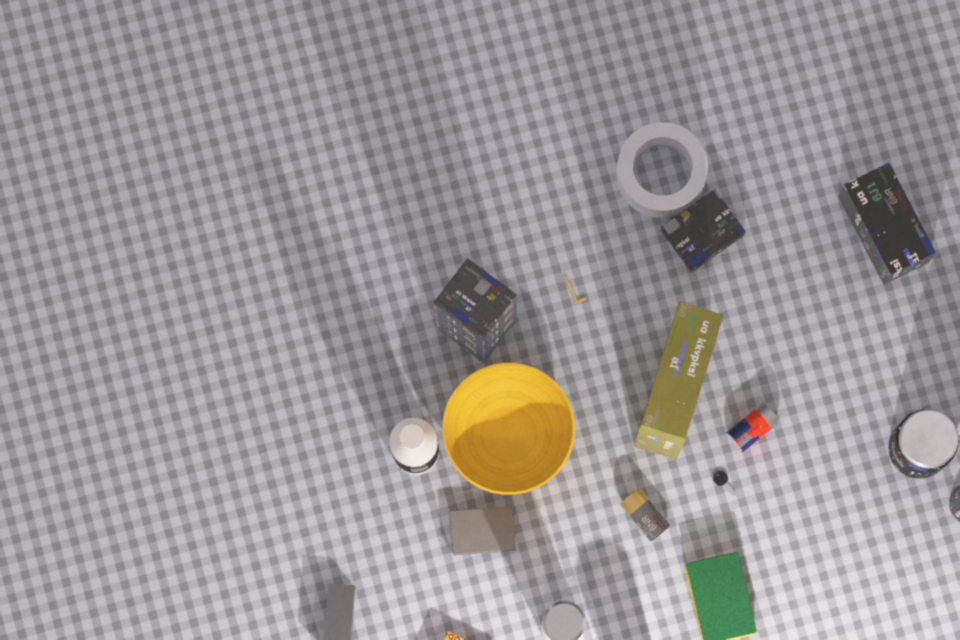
Query: Checking: how far is the box at pixel x=886, y=223 from my camera right now?
Result: 396 centimetres
Query: Give me the depth of the jar at pixel x=923, y=443.
Result: 389 centimetres
Query: I need to know if the bowl at pixel x=508, y=428 is closer than 980 centimetres to the camera. Answer yes or no.
Result: yes
Query: What's the camera's distance to the spot at x=922, y=439?
Result: 389 centimetres
Query: Find the distance between the spot at x=476, y=466 and the camera.
Result: 398 centimetres
Query: Quick sanity check: the spot at x=288, y=461 more than 300 centimetres out from the camera? Answer yes or no.
Result: yes
